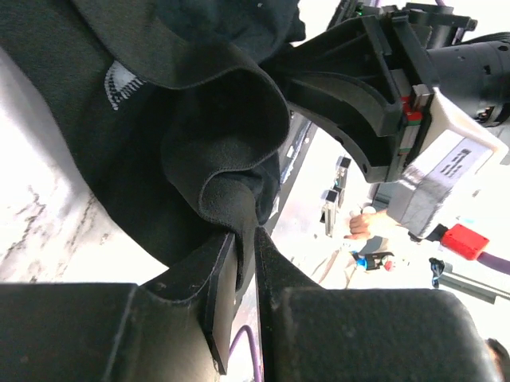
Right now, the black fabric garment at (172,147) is 5.7 cm from the gripper tips.
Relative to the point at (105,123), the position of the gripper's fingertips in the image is lower.
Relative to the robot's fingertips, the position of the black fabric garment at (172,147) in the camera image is higher.
